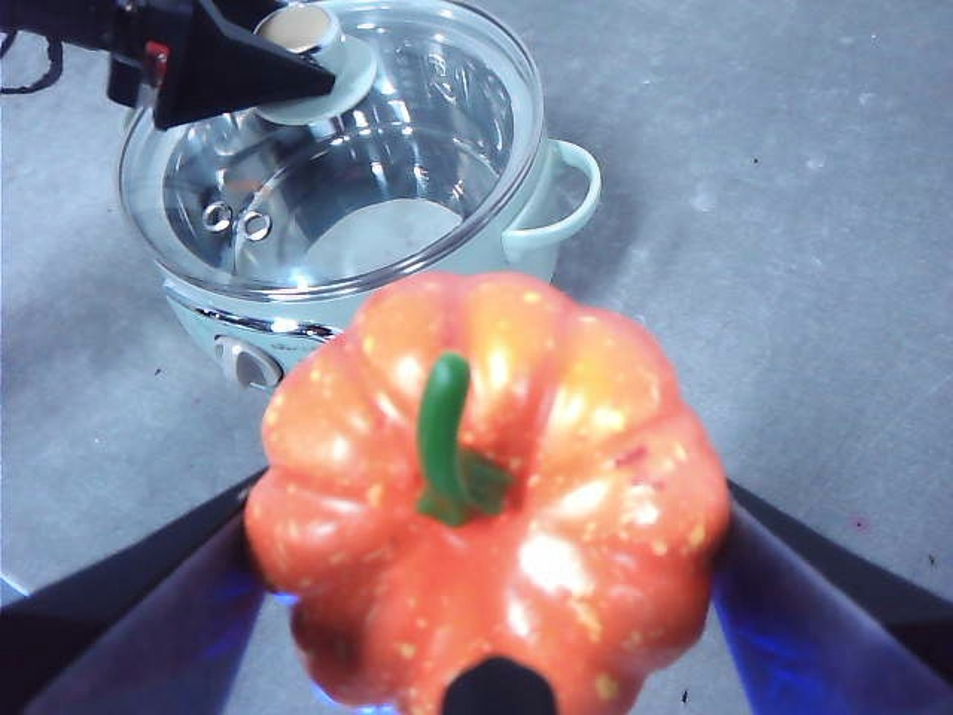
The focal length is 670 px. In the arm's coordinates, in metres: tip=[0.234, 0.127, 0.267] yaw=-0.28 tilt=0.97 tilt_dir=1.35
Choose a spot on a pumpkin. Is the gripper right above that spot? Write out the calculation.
Pumpkin: at (493, 507)
Where the gripper would land: (487, 484)
Gap right in the picture ≈ 0.004 m
Gap up in the picture ≈ -0.020 m
Picture right, in the arm's axes = (cos(yaw), sin(yaw)) = (cos(-0.28), sin(-0.28)) = (0.961, -0.276)
Picture up, in the arm's axes = (-sin(yaw), cos(yaw)) = (0.276, 0.961)
Move = gap right · picture right + gap up · picture up = 0.004 · (0.961, -0.276) + (-0.020) · (0.276, 0.961) = (-0.002, -0.020) m
New position = tip + move = (0.234, 0.127) + (-0.002, -0.020) = (0.232, 0.107) m
Length of the move = √((-0.002)² + (-0.020)²) = 0.02010 m
Lined up (within 0.02 m)? 0.02010 ≥ 0.02, so no
